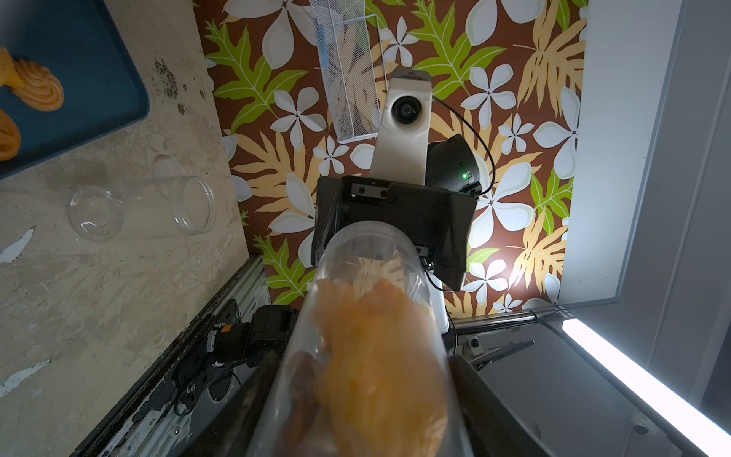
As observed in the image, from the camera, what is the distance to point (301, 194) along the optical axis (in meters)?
0.720

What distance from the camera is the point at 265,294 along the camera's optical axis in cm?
76.4

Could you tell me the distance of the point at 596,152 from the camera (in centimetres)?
73.2

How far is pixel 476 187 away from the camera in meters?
0.287

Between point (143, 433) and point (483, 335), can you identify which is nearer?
point (143, 433)

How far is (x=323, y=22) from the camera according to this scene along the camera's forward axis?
0.536 m

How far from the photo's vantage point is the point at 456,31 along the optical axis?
632 millimetres

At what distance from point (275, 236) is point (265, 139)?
0.833 feet

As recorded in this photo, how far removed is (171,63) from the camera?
1.479ft

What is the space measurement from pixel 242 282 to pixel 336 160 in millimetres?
375

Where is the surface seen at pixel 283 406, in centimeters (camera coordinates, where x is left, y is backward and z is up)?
(1.9, -6.1, -4.0)

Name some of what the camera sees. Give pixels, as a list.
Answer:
- jar wall [368,252]
- orange swirl [37,84]

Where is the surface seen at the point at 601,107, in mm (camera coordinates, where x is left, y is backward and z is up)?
(-653, -702, 303)

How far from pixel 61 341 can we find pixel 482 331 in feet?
2.941

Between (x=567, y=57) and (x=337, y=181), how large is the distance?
2.637ft

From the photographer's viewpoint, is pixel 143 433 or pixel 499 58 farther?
pixel 499 58

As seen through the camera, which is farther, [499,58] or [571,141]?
[571,141]

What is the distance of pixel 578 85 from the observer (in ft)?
2.220
